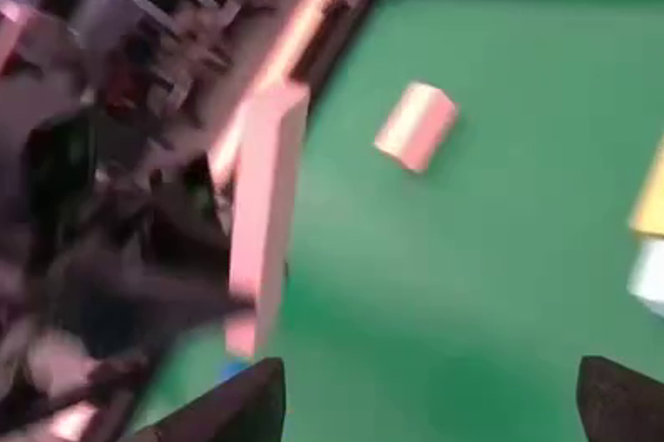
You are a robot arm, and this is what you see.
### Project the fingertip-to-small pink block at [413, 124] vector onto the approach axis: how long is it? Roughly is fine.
Something like 34cm.

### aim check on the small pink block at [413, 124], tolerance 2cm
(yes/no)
no

